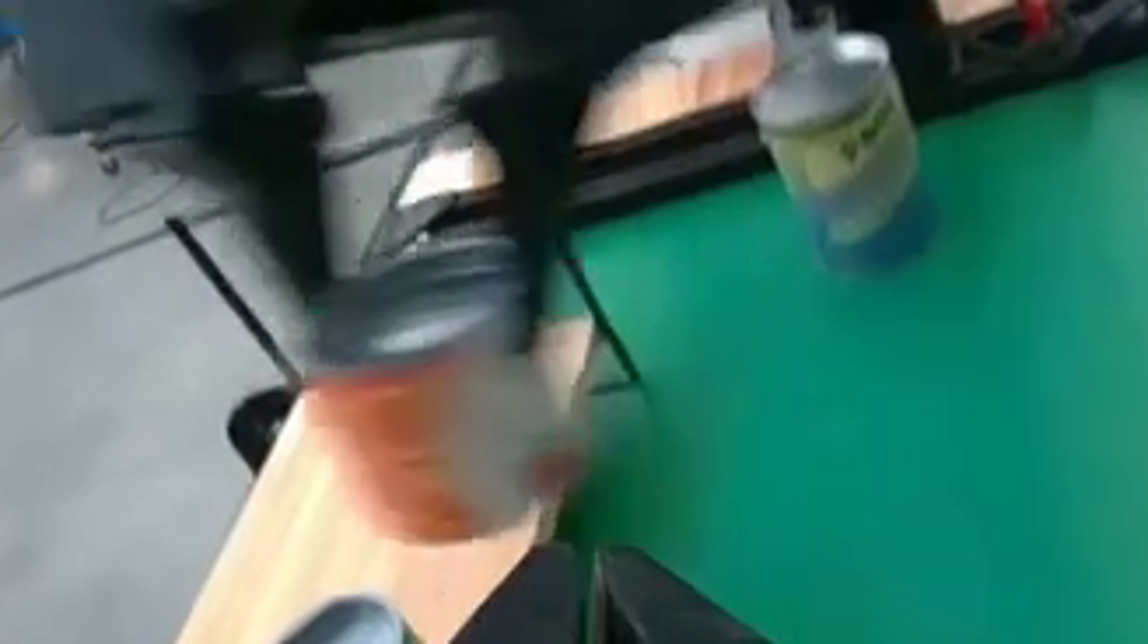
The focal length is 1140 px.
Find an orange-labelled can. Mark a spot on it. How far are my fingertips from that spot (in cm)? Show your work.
Where the fingertips would meet: at (587, 594), depth ≈ 11.0 cm
Orange-labelled can: at (439, 414), depth ≈ 28.0 cm
Forward = object depth - fingertip depth = 28.0 - 11.0 = 17.0 cm
Right of the fingertips ≈ -2.1 cm
Down from the fingertips ≈ -1.4 cm
Distance = √(forward² + right² + down²) = √(17.0² + (-2.1)² + (-1.4)²) = 17.2 cm
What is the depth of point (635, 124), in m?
0.79
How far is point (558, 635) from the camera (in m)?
0.08
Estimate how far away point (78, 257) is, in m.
4.12
